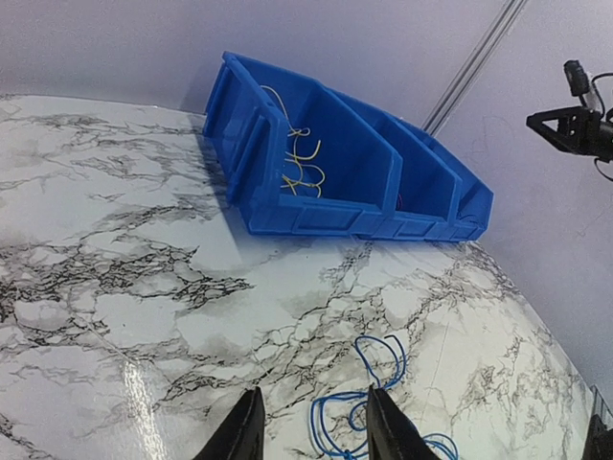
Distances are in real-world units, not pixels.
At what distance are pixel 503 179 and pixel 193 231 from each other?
2.177 ft

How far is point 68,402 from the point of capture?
4.99 inches

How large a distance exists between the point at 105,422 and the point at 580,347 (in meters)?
0.77

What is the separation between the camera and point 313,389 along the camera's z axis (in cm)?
21.4

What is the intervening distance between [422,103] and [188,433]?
0.78 meters

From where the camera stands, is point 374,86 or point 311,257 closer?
point 311,257

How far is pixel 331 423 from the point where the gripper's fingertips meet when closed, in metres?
0.13

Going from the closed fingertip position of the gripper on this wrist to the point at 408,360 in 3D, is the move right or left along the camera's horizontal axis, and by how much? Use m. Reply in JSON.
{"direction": "right", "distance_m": 0.089}

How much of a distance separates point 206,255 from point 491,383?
338 millimetres

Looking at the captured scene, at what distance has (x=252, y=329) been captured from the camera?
23.0 centimetres

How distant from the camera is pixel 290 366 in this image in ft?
0.72

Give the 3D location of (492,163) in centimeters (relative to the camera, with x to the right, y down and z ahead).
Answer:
(41.8, -16.9, 65.8)

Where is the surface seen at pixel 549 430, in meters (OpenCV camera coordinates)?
(0.305, 0.250, 0.286)

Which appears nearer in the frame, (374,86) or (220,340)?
(220,340)

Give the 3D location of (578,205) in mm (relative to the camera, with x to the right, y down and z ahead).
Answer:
(545, -63, 507)

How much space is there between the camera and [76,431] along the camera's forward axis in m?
0.12

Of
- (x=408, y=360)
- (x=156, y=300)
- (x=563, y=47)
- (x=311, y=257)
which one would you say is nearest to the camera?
(x=156, y=300)

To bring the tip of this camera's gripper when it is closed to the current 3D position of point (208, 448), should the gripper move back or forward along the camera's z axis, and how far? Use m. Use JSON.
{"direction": "back", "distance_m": 0.033}

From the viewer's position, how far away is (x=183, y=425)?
154 mm

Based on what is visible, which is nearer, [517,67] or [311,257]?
[311,257]

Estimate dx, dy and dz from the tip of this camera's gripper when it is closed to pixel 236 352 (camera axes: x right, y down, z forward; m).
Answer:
(-0.054, 0.027, 0.116)

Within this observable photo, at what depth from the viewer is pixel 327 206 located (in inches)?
11.76

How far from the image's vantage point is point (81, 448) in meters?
0.11

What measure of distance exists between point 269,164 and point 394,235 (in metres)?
0.20

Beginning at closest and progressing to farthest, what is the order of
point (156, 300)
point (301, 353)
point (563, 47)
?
point (156, 300), point (301, 353), point (563, 47)

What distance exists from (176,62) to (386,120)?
35.3 cm

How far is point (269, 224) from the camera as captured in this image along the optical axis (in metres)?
0.28
